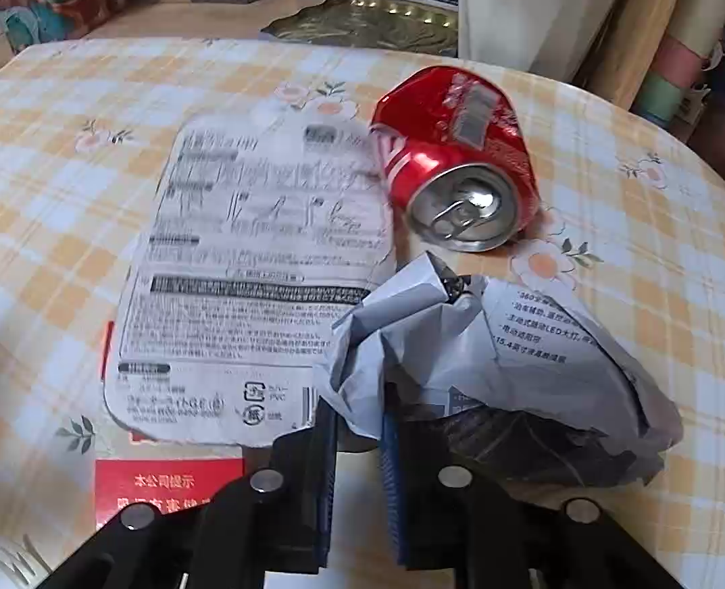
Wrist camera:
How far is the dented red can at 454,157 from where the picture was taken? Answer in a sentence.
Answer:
The depth is 169 mm.
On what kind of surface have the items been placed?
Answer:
They are on a table with a yellow and white checked, floral-patterned covering.
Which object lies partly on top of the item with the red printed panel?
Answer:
The white printed card.
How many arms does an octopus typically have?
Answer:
An octopus typically has eight arms.
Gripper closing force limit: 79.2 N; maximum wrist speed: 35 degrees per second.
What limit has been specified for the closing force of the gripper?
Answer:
The closing force of the gripper is limited to 79.2 N.
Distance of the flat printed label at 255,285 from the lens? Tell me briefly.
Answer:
182 mm or so.
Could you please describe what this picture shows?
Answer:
A black gripper is positioned at a crumpled piece of printed paper, with a dented red can, a white printed card and a partly covered red item also on a table.
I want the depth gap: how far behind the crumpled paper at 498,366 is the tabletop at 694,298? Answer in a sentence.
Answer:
The tabletop at 694,298 is farther by 86 mm.
